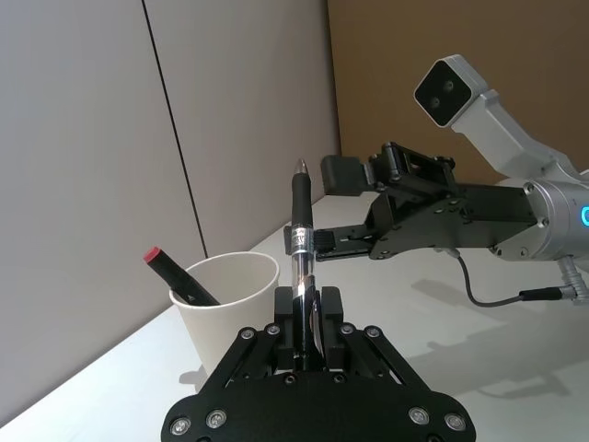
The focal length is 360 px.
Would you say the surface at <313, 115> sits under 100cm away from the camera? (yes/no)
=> Yes.
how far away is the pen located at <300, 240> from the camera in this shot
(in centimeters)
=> 19.0
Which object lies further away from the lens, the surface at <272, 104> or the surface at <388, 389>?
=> surface at <272, 104>
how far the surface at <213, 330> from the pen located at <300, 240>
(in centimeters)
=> 11.9
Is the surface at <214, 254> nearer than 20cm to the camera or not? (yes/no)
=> No.
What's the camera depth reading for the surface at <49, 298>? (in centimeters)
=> 35.9
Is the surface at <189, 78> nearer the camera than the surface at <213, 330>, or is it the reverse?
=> surface at <213, 330>
